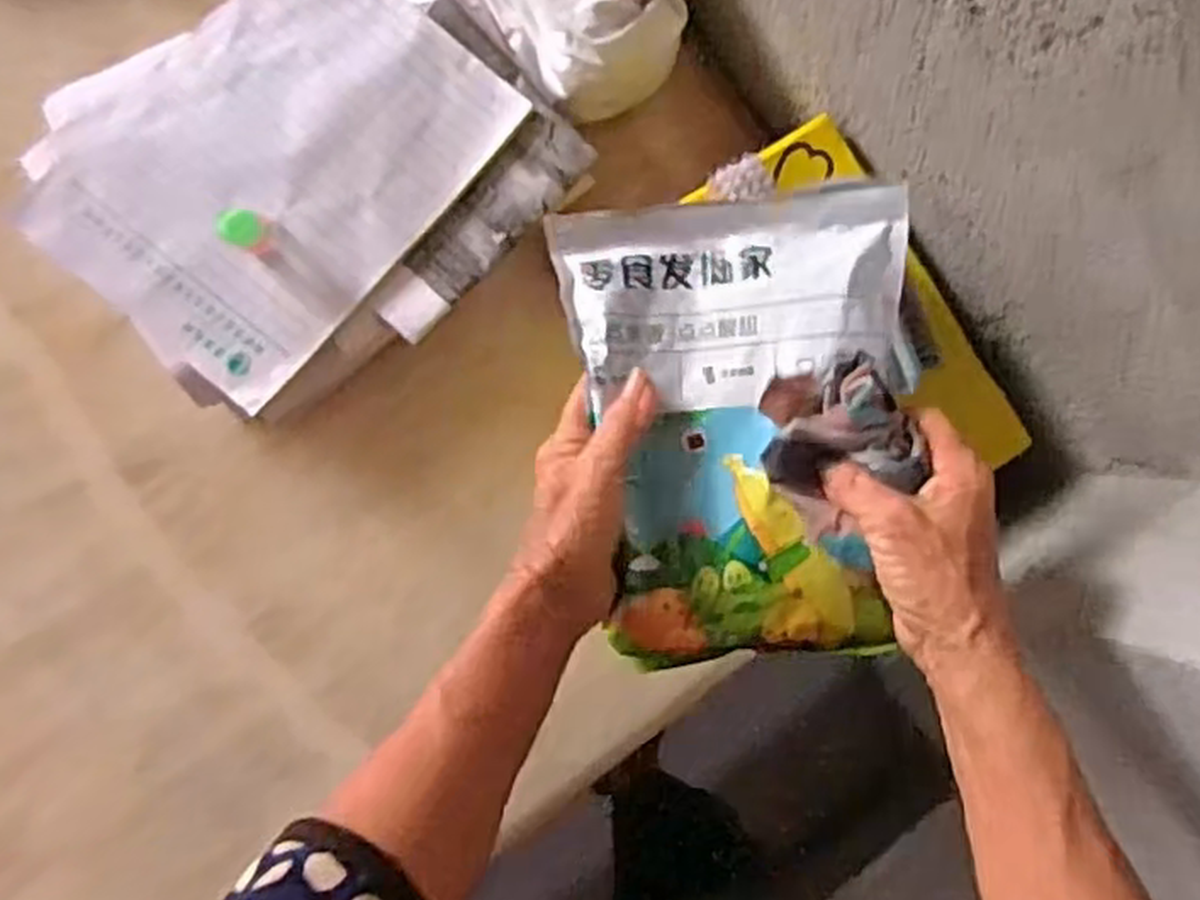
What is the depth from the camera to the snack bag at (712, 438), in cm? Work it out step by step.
Edges: (724, 205), (724, 657)
Real size parallel to the image plane ≈ 21.6 cm
Size in pixels = 657 - 205 = 452 px
Focal length ≈ 990 px
Depth = focal length × real size / size in pixels = 990 × 21.6 / 452 = 47.3 cm
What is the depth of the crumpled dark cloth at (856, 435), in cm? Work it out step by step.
Edges: (762, 455), (927, 455)
Real size parallel to the image plane ≈ 7.4 cm
Size in pixels = 927 - 762 = 165 px
Depth = focal length × real size / size in pixels = 990 × 7.4 / 165 = 44.4 cm
